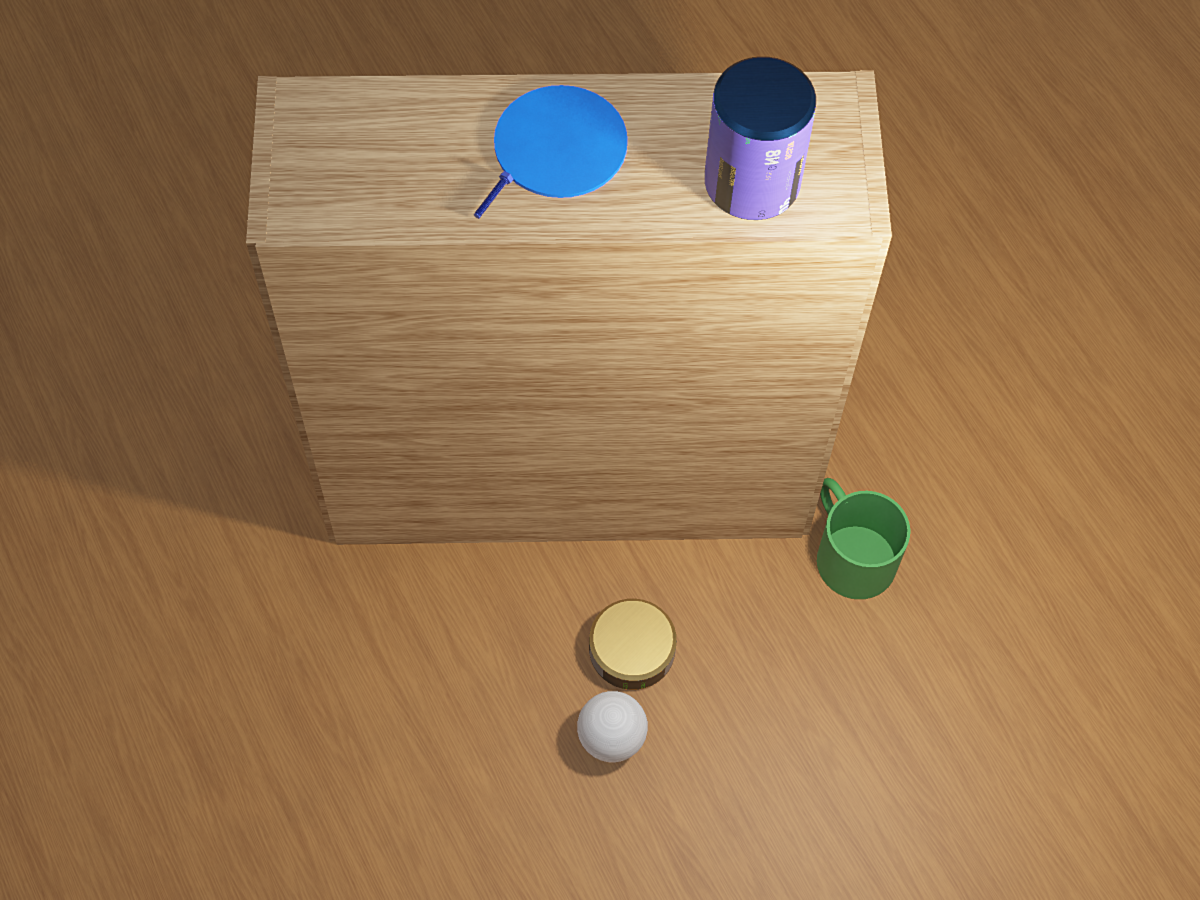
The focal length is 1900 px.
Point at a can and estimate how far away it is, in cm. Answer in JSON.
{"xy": [632, 644], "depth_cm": 183.5}
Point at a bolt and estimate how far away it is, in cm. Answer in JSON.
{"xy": [493, 193], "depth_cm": 143.5}
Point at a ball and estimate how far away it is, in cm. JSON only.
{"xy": [612, 726], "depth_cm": 176.6}
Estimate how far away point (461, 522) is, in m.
1.873
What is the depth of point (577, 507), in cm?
184.8
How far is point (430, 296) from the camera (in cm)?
148.9
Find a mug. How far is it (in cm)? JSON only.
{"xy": [861, 541], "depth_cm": 192.1}
